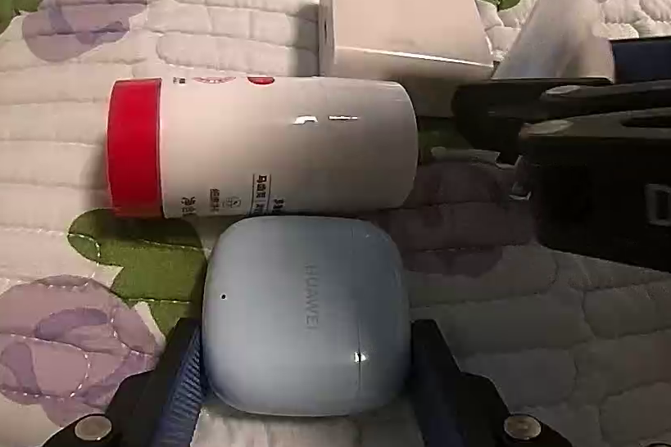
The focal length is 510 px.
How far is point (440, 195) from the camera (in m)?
0.138
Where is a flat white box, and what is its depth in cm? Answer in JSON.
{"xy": [401, 20], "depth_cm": 14.2}
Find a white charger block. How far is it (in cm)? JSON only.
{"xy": [557, 38], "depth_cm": 11.7}
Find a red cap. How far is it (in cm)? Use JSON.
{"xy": [135, 148], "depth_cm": 10.7}
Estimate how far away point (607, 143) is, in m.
0.060
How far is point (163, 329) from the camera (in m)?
0.114
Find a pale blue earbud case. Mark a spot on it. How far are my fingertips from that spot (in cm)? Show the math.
Where the fingertips would meet: at (302, 335), depth ≈ 13.1 cm
Pale blue earbud case: at (305, 316), depth ≈ 10.3 cm
Ahead = object depth − fingertip depth = 10.3 − 13.1 = -2.8 cm
Right of the fingertips ≈ 0.1 cm
Down from the fingertips ≈ -1.1 cm
Distance = √(ahead² + right² + down²) = √((-2.8)² + 0.1² + (-1.1)²) = 3.0 cm
